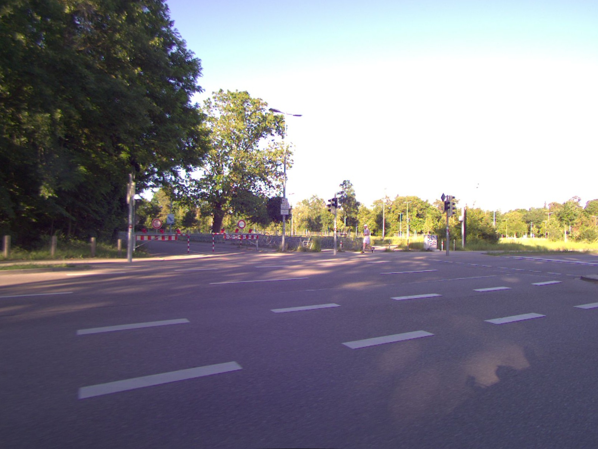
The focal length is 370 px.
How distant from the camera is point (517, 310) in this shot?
6.98m

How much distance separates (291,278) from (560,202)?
5169 cm

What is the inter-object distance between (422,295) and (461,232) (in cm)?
2767

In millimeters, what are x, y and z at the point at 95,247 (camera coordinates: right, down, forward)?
(-9912, 1087, 17962)

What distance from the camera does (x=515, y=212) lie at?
7606 centimetres

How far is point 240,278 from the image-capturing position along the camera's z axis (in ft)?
32.8

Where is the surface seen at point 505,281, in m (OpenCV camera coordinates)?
(6.01, 1.60, 10.67)

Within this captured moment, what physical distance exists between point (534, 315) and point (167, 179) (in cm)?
2534

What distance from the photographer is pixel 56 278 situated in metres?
9.18

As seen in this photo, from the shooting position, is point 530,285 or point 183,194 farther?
point 183,194

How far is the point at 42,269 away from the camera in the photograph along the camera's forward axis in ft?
34.6

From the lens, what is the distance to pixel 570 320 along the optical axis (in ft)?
20.3

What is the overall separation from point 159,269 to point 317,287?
5283 mm

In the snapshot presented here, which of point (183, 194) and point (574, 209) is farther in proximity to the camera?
point (183, 194)

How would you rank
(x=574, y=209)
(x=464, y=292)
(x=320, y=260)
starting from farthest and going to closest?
(x=574, y=209), (x=320, y=260), (x=464, y=292)

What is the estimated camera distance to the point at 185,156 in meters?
25.5

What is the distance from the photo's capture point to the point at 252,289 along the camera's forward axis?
8278 millimetres

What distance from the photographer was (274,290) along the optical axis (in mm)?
8288

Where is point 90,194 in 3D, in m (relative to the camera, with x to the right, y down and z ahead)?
(-11.40, -1.61, 20.19)

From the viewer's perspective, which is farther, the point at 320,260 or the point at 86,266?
the point at 320,260

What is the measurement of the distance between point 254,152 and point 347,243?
3754 centimetres

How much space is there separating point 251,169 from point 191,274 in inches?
2000

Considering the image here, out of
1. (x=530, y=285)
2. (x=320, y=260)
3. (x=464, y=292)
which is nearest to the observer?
(x=464, y=292)
